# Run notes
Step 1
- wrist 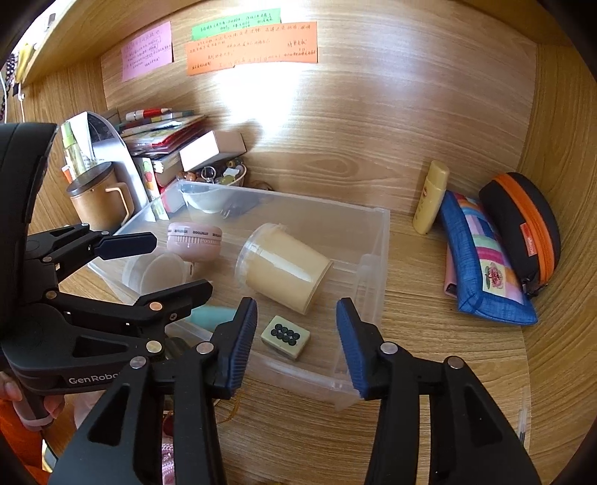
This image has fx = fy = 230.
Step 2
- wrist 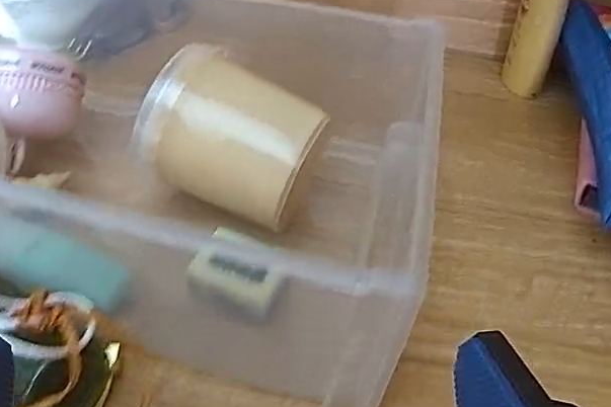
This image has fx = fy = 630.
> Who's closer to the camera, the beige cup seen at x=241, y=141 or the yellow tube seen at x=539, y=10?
the beige cup
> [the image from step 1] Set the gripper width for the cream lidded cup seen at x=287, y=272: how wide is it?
around 0.067 m
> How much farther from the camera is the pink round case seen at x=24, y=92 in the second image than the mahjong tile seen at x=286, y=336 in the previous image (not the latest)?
0.096 m
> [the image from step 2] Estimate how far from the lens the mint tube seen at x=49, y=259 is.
around 0.203 m
